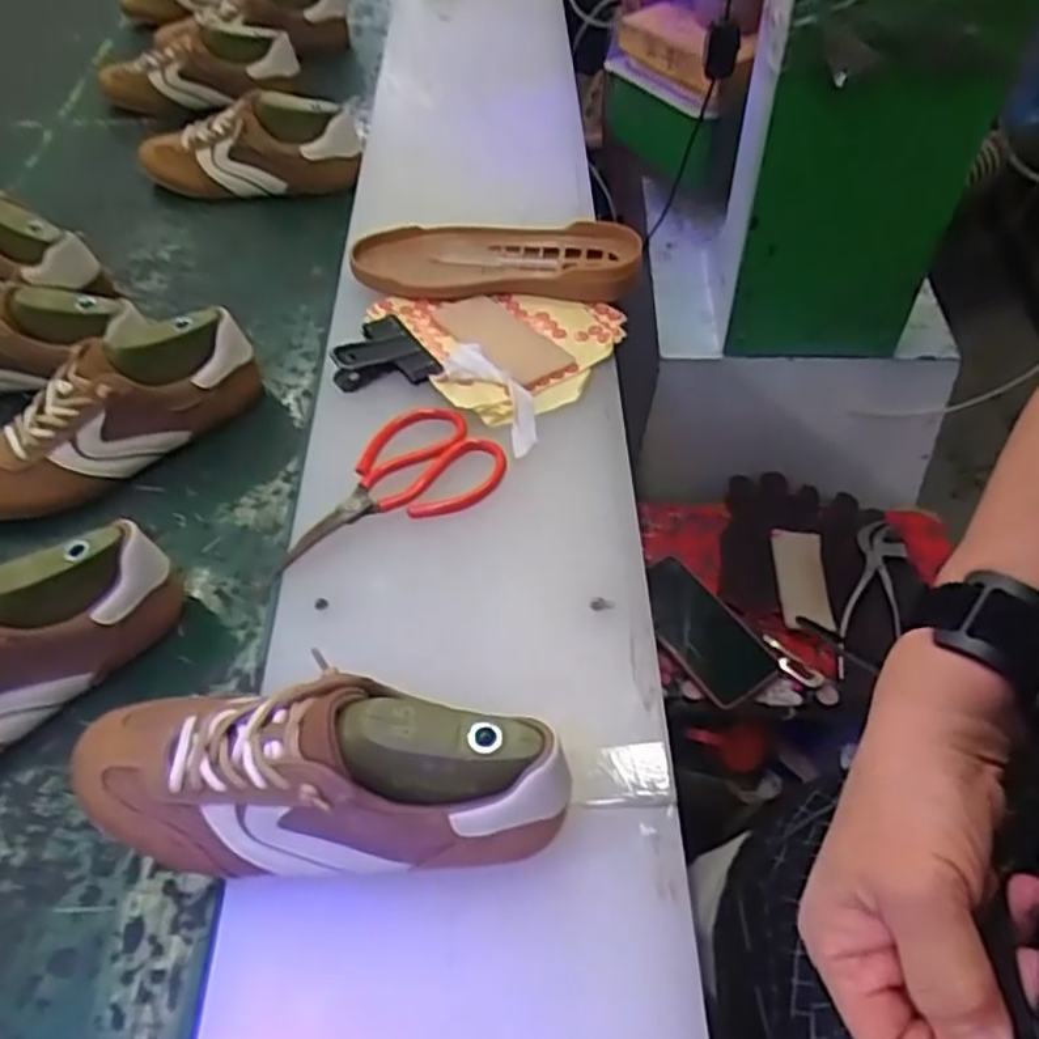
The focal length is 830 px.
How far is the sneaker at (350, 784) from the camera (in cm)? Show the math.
Edge pixels: (72, 787), (568, 762)
Physical size across the line of sight: about 25.5 cm
Size in the image = sqrt((568 - 72)^2 + (787 - 762)^2) = 497 px
Depth = focal length * physical size / size in the image = 830 * 25.5 / 497 = 42.6 cm
